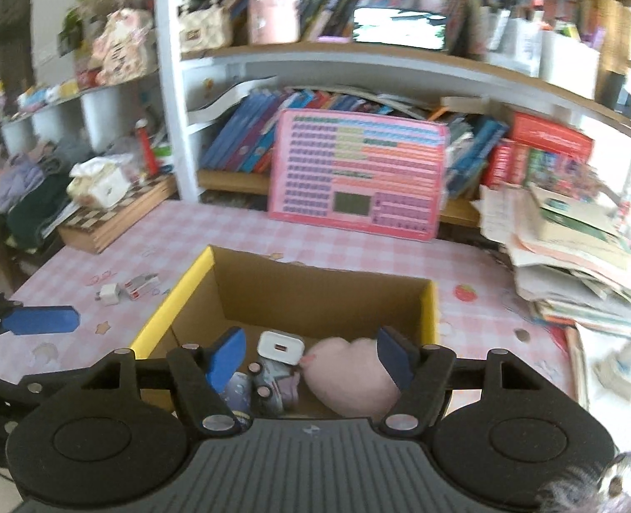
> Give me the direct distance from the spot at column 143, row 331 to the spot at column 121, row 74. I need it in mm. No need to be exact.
621 millimeters
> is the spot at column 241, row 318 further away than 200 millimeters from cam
Yes
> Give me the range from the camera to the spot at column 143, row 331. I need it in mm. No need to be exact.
230 millimeters
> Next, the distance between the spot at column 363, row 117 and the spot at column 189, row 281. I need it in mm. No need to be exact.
423 millimeters
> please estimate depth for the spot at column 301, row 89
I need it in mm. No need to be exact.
569 millimeters
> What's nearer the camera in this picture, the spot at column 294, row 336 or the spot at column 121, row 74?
The spot at column 294, row 336
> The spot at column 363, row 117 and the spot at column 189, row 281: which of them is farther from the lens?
The spot at column 363, row 117
